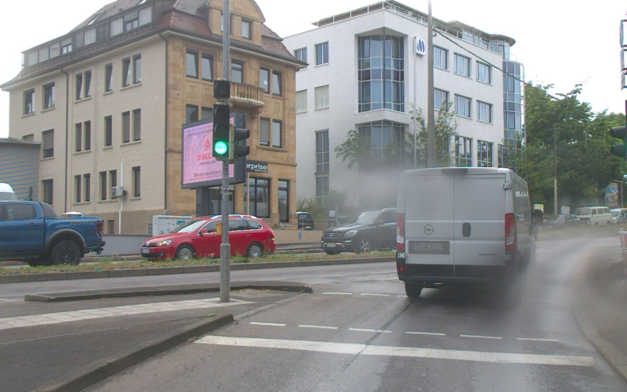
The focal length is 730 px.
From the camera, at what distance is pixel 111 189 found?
45.5 m

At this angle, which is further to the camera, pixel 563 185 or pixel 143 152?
pixel 563 185

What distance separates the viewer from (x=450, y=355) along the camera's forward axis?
7.58 m

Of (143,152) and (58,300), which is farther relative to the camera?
(143,152)

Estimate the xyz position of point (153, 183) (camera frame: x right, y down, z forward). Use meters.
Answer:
(-9.25, -0.70, 42.27)

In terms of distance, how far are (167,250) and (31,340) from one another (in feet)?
47.3

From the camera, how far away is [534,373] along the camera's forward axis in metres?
6.73

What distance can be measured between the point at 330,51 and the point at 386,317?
50.0m

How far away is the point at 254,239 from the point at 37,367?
17.7 m

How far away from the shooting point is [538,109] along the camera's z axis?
76.9 meters

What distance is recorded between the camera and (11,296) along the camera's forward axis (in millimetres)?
12528

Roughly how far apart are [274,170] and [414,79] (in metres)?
16.5

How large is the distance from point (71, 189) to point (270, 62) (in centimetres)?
1543

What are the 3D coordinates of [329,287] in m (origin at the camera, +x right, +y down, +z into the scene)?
(0.32, 1.69, 14.14)

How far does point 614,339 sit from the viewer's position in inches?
333

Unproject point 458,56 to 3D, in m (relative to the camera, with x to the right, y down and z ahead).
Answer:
(12.55, -11.44, 62.62)

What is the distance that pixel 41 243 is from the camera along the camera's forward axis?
63.8ft

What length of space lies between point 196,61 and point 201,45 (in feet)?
10.3

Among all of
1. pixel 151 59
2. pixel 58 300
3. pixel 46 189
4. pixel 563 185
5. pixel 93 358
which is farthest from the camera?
pixel 563 185

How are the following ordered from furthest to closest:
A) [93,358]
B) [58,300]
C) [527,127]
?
1. [527,127]
2. [58,300]
3. [93,358]

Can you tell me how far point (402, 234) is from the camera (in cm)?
1194

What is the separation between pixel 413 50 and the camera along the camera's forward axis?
57447 mm

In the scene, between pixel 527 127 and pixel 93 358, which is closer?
pixel 93 358
